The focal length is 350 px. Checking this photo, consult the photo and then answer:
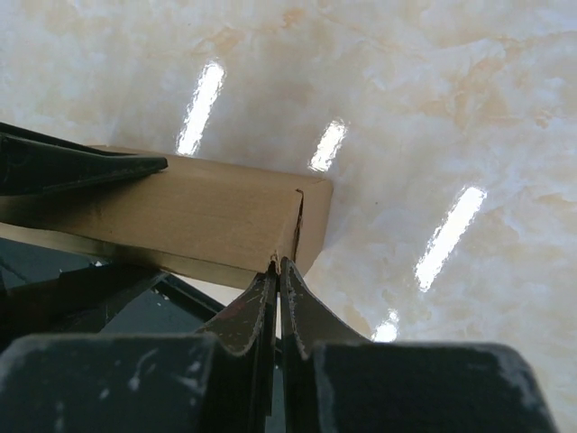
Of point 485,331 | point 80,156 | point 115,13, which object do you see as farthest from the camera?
point 115,13

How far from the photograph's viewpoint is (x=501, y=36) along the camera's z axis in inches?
8.01

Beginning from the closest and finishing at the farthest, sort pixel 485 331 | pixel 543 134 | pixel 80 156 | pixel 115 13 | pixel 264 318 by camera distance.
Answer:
pixel 264 318 → pixel 80 156 → pixel 543 134 → pixel 485 331 → pixel 115 13

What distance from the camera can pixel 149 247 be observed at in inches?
5.23

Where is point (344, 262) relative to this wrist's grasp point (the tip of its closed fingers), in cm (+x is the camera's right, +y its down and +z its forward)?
(4.3, 1.0, 10.0)

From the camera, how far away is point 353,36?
0.223m

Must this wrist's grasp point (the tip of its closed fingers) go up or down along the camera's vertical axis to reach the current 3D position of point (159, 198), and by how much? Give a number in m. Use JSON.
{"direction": "up", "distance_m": 0.030}

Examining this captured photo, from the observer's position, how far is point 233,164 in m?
0.257

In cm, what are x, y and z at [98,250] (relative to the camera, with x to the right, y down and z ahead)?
(-8.8, 1.4, 16.2)

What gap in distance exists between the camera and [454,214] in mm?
226

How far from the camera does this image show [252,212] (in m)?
0.148

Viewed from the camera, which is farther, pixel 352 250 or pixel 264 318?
pixel 352 250

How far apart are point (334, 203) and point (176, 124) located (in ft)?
0.431

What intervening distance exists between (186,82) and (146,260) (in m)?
0.146

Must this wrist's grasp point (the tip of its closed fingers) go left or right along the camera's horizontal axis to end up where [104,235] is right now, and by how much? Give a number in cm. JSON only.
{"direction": "left", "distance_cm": 6.9}

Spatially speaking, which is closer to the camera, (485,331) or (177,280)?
(485,331)

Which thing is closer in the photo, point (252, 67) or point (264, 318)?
point (264, 318)

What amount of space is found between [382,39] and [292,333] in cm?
20.6

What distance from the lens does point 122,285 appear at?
0.165 metres

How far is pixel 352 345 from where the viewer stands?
0.033 metres

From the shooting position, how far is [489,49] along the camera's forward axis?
0.206 meters

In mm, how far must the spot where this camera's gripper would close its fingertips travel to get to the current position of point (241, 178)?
61

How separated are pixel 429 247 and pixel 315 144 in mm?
102

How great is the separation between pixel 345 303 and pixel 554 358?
0.137 meters

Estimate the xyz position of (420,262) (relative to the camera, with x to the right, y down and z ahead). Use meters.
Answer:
(0.089, 0.029, 0.237)

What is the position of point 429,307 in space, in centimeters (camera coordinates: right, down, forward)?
(9.6, 6.0, 24.0)

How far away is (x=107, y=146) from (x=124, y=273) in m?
0.144
